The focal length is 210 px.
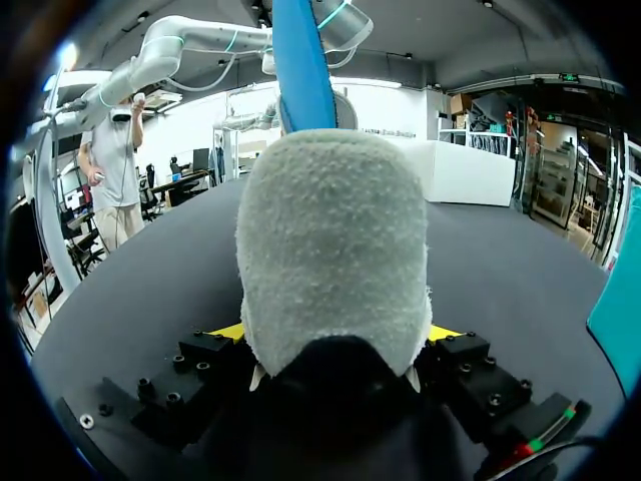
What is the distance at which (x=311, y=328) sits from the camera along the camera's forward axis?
6.1 cm

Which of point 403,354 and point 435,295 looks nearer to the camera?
point 403,354

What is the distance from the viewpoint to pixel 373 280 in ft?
0.200

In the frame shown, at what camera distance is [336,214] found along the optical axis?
57mm

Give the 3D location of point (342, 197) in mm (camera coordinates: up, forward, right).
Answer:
(13, 57, 2)

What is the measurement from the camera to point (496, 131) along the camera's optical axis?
219.7cm

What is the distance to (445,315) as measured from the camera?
144 millimetres

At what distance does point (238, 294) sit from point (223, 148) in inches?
83.85

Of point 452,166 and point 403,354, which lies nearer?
point 403,354

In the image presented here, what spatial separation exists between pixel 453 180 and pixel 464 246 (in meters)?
0.243

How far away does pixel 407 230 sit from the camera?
62 mm

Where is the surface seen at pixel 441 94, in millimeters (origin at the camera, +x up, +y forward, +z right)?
(3658, 3604, 2540)

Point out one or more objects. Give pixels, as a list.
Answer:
- insole (300,70)

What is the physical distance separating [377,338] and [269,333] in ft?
0.116

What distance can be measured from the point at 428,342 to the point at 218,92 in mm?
5640

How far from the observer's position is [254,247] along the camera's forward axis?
0.062 m

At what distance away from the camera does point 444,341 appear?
0.071 m
